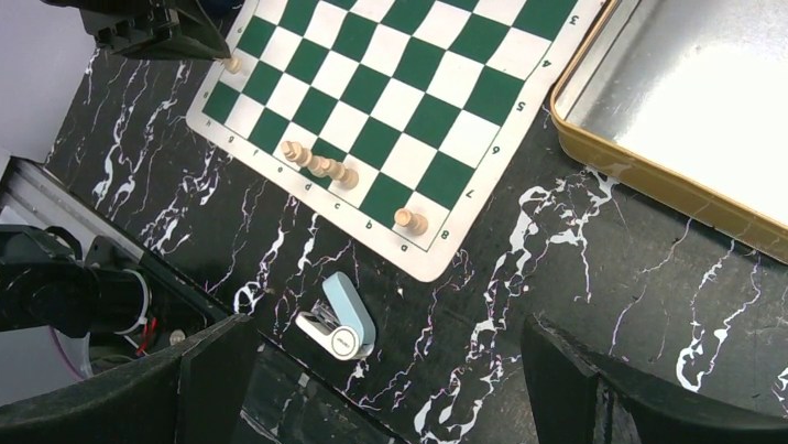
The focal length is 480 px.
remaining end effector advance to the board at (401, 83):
0.29 m.
